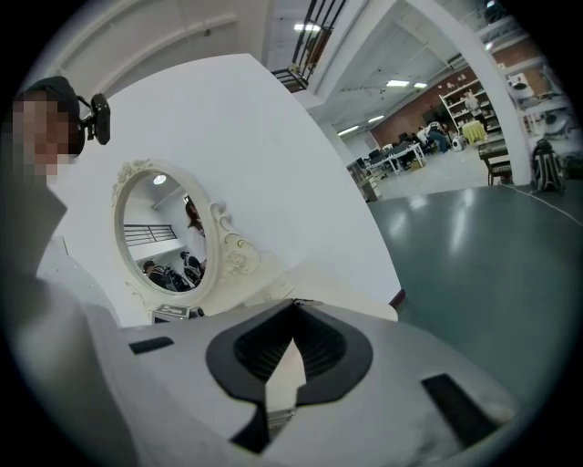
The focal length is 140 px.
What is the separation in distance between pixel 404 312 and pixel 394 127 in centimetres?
654.4

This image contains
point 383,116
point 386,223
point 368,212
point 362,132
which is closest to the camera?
point 368,212

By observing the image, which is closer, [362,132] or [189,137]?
[189,137]

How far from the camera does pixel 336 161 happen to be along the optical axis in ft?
2.046

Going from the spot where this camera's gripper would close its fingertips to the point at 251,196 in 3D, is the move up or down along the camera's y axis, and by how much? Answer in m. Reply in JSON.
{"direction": "up", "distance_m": 0.187}

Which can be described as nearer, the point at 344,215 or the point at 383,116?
the point at 344,215

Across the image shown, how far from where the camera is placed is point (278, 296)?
1.367ft

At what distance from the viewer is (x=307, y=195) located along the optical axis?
0.588 metres

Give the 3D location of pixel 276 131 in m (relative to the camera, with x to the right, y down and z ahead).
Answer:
(-0.074, -0.446, 0.543)

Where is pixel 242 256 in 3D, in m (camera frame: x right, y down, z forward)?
(-0.189, 0.101, 0.496)

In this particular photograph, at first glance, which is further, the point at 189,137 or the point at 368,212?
the point at 368,212

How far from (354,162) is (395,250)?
342.6 cm

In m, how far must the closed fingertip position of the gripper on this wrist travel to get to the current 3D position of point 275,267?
0.437

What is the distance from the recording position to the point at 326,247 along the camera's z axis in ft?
2.030

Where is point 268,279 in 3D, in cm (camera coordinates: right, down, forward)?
(-7.9, 16.0, 42.5)

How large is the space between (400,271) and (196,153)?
5.496 ft

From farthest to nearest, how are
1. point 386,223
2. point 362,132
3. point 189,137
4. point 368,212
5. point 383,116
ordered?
point 362,132 → point 383,116 → point 386,223 → point 368,212 → point 189,137

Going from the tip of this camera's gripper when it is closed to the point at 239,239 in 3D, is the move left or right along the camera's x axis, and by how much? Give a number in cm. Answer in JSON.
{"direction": "left", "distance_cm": 19.6}

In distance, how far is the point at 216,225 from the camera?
0.472 metres

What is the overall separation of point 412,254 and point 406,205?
1.411m

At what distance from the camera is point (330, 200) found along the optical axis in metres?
0.617

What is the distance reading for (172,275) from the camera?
18.18 inches

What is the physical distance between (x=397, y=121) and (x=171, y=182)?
6869 millimetres

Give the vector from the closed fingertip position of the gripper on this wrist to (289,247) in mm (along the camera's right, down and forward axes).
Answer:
(-8, 22, 468)

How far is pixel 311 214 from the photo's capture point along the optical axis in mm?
595

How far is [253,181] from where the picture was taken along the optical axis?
1.731 feet

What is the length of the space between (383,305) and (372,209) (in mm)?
3091
